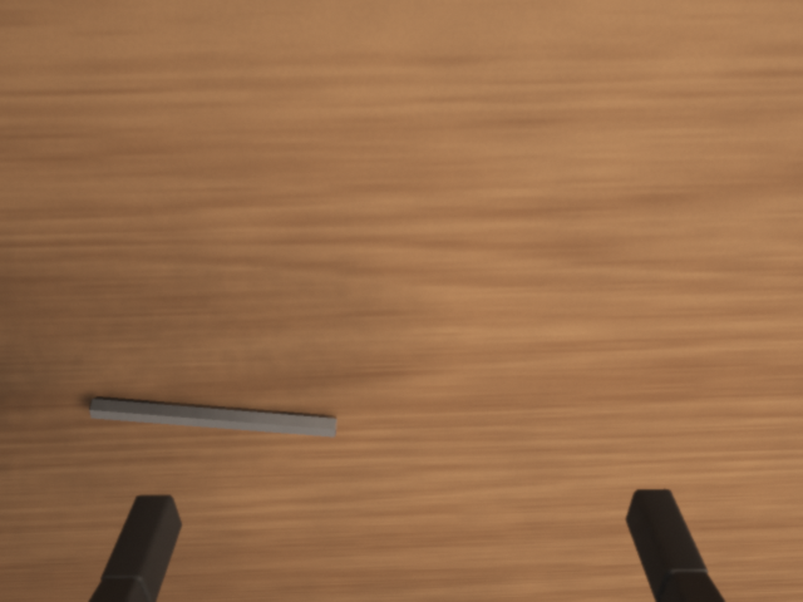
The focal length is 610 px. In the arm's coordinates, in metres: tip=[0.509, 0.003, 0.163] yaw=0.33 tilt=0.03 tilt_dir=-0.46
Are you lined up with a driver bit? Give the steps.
Driver bit: at (212, 417)
Spot straight below the gripper: (396, 309)
Offset right in the image ≈ -0.063 m
Offset up in the image ≈ -0.039 m
Image right, in the arm's axes = (cos(yaw), sin(yaw)) = (cos(0.33), sin(0.33)) = (0.946, 0.324)
Image up, in the arm's axes = (-sin(yaw), cos(yaw)) = (-0.324, 0.946)
Move = offset right × image right + offset up × image up = -0.063 × (0.946, 0.324) + (-0.039) × (-0.324, 0.946) = (-0.047, -0.057) m
Target = tip + move = (0.509, 0.003) + (-0.047, -0.057) = (0.462, -0.054) m
Length of the move = √((-0.047)² + (-0.057)²) = 0.074 m
Lined up (within 0.02 m)? 0.074 ≥ 0.02, so no
